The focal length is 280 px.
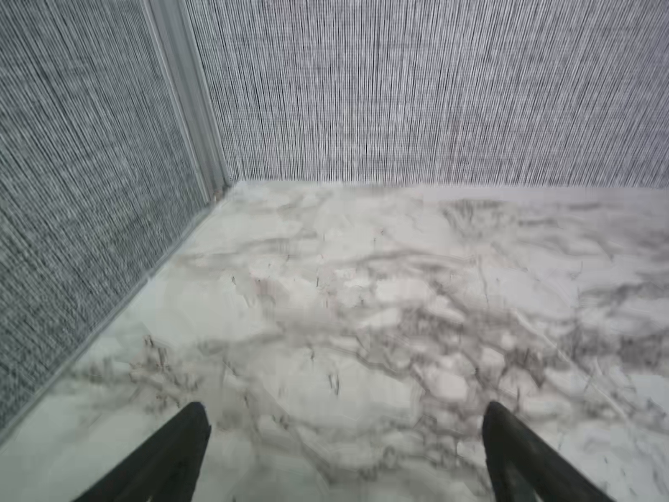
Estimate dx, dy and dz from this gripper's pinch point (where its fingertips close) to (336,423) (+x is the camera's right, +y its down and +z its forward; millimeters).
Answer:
(0, 54, 91)

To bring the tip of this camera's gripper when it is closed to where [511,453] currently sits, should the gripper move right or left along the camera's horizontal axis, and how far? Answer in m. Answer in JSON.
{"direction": "right", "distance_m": 0.041}

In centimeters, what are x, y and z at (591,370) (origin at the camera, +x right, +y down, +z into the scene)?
(19.3, 8.4, 20.3)

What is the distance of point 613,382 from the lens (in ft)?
0.642

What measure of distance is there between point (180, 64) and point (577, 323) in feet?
1.911

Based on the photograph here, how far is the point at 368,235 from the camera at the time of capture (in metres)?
0.354

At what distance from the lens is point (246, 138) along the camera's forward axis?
50.5 centimetres

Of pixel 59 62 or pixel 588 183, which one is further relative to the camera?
pixel 588 183

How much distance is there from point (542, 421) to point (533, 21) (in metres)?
0.465

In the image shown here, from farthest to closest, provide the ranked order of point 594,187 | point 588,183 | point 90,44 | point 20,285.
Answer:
point 588,183 > point 594,187 > point 90,44 > point 20,285

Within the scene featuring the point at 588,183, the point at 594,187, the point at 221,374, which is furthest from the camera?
the point at 588,183

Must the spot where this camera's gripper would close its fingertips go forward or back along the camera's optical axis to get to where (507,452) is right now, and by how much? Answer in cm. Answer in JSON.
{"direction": "back", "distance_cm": 2.6}

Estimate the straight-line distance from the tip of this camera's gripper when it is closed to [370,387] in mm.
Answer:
118

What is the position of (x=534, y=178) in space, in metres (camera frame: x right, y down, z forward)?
(0.347, -0.117, 0.479)

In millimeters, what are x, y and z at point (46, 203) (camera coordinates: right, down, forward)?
(-275, -42, 275)

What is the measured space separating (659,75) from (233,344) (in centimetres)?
64.9

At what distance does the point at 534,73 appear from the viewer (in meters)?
0.411

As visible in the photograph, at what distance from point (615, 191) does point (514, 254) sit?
0.878ft

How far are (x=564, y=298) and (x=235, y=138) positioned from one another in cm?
51.8

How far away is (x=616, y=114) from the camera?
423mm

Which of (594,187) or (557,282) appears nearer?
(557,282)

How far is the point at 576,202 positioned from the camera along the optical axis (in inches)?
15.72

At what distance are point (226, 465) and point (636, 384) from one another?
0.940ft

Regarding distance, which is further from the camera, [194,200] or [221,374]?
[194,200]

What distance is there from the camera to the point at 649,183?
460 millimetres

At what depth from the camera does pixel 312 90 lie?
453mm

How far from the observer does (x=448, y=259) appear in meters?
0.310
